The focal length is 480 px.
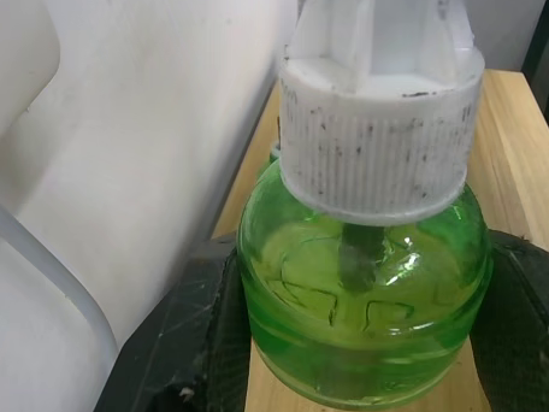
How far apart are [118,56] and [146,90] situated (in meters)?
0.034

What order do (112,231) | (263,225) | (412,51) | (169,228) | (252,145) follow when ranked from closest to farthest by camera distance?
1. (412,51)
2. (263,225)
3. (112,231)
4. (169,228)
5. (252,145)

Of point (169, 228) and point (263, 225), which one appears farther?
point (169, 228)

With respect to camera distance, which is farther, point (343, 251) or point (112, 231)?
point (112, 231)

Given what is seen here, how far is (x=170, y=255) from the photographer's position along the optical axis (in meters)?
0.337

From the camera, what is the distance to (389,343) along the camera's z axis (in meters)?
0.071

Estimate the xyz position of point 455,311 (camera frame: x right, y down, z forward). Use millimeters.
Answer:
(27, 16, 71)

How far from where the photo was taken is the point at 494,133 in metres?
0.445

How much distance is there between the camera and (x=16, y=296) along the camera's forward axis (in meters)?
0.189

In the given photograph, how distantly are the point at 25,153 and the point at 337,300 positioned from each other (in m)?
0.158

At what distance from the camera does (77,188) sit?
0.222m

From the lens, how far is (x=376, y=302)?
68 millimetres

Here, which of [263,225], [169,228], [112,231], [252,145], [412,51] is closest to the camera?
[412,51]

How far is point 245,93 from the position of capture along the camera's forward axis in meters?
0.456

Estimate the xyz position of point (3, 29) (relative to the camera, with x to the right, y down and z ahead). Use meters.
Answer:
(-0.070, -0.046, 0.128)

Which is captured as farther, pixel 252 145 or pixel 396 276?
pixel 252 145

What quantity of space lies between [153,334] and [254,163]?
0.358 meters

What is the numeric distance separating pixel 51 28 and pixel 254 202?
0.107m

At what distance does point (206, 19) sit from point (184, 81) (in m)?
0.058

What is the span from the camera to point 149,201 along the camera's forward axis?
295 millimetres

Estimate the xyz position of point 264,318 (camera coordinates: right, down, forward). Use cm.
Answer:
(-0.2, 1.8, 7.6)

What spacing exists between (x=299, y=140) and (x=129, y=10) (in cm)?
21.9

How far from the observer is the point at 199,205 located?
0.377 m
